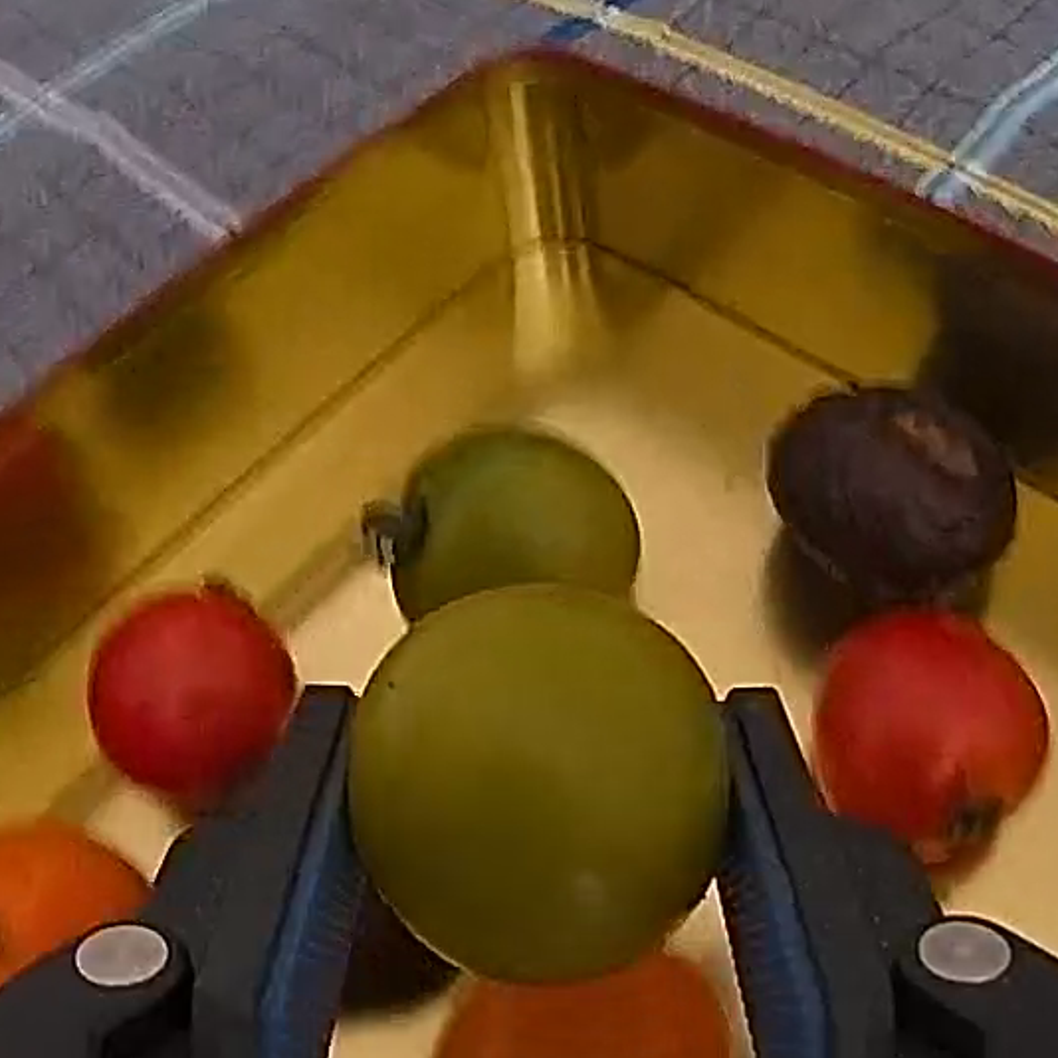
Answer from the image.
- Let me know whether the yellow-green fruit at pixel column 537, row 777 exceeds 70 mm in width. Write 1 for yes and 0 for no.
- 0
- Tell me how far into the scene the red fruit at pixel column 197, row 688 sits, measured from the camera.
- Approximately 160 mm
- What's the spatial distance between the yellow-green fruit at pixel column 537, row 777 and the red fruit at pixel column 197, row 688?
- Approximately 81 mm
